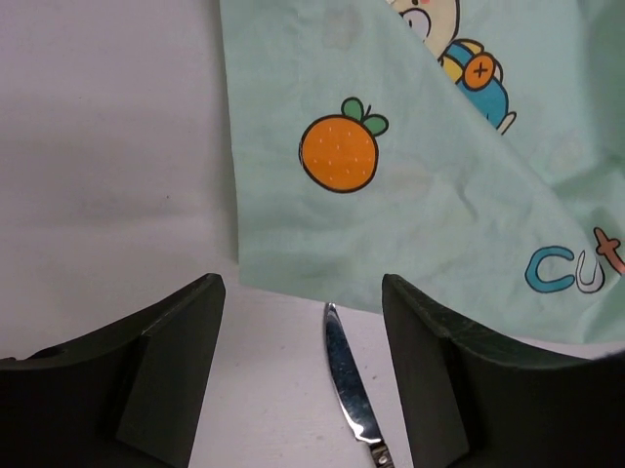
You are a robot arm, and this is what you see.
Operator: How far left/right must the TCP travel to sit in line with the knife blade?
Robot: 26 mm to the right
